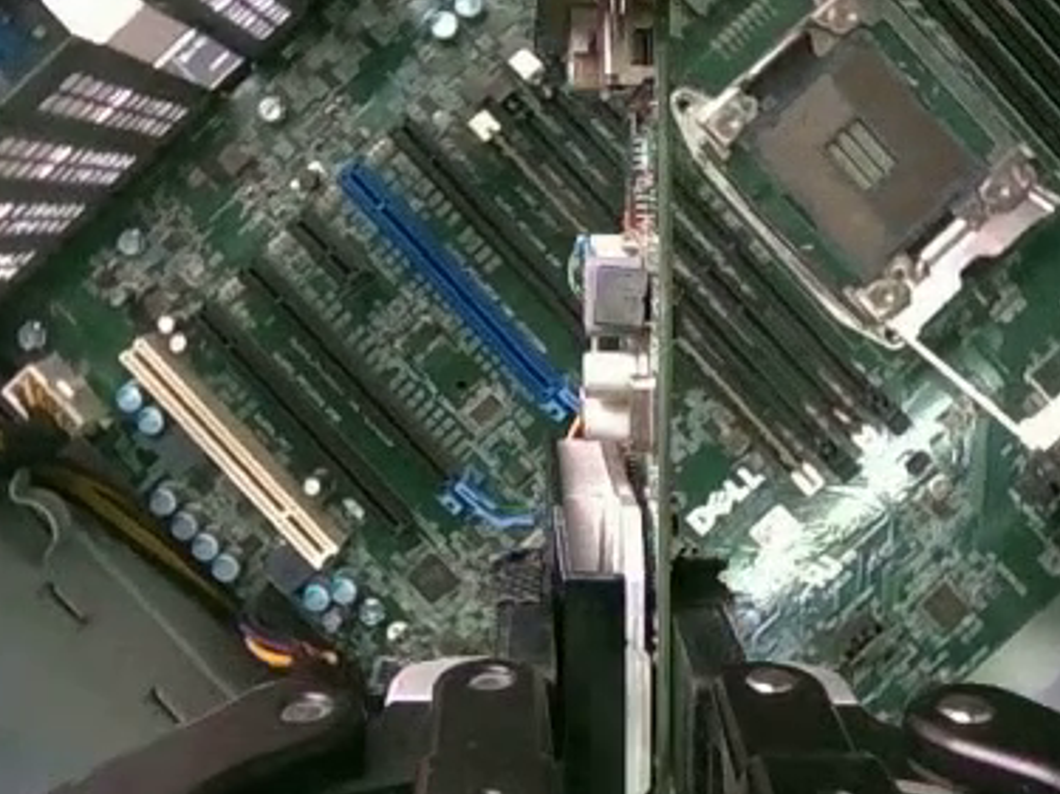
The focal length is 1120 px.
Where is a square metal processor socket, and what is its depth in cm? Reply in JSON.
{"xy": [857, 148], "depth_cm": 33.5}
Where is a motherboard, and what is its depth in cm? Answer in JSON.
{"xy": [323, 323], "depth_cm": 33.4}
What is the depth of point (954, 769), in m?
0.096
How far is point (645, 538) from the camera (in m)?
0.144
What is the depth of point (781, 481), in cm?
33.9
